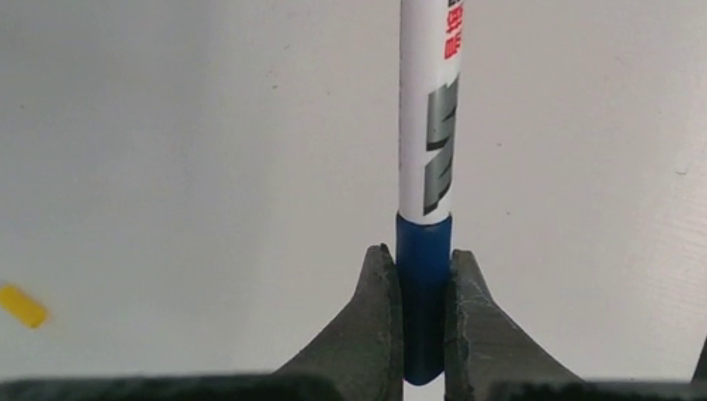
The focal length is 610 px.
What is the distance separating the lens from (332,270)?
354mm

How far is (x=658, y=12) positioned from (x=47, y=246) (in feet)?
1.228

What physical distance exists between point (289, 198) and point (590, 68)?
178mm

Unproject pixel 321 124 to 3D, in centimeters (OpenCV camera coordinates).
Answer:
(-1.6, -4.1, 33.7)

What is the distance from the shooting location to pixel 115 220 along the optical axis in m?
0.381

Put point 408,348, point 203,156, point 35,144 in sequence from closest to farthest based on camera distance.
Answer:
1. point 408,348
2. point 203,156
3. point 35,144

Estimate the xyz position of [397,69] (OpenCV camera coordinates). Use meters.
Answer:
(0.024, -0.069, 0.320)

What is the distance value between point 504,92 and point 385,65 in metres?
0.064

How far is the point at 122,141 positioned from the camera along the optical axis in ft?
1.209

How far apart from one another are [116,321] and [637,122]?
0.328 metres

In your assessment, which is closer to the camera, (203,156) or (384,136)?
(384,136)

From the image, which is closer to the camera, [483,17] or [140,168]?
[483,17]

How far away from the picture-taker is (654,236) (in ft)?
1.000

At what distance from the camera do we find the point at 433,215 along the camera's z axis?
11.2 centimetres

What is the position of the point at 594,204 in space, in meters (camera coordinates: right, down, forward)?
(0.129, 0.002, 0.309)

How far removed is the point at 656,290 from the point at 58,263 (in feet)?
1.159

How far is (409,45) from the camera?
0.314 ft

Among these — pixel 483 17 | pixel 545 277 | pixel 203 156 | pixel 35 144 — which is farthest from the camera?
pixel 35 144

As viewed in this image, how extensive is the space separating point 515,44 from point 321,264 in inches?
6.43

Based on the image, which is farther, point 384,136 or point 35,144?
point 35,144

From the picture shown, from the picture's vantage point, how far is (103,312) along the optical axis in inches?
15.64

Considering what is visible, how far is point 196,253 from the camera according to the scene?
37.3 centimetres

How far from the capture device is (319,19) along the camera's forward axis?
32.4cm
